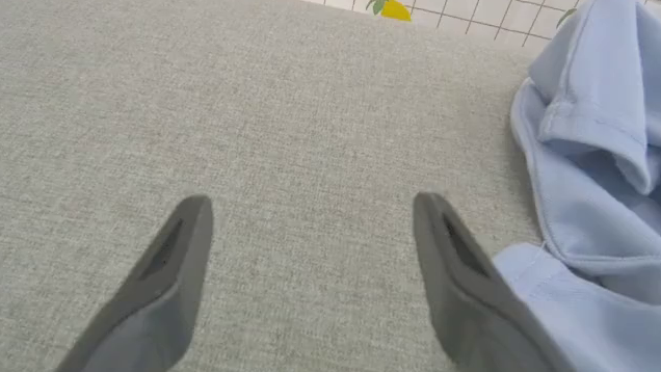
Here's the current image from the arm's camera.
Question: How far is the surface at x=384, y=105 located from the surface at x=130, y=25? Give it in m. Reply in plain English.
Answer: The vector from the surface at x=384, y=105 to the surface at x=130, y=25 has a length of 0.154 m.

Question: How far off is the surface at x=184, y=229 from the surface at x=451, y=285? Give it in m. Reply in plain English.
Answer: The 3D distance between the surface at x=451, y=285 and the surface at x=184, y=229 comes to 0.049 m.

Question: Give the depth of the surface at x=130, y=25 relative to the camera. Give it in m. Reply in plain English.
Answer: Seen from the camera, the surface at x=130, y=25 lies at a depth of 0.284 m.

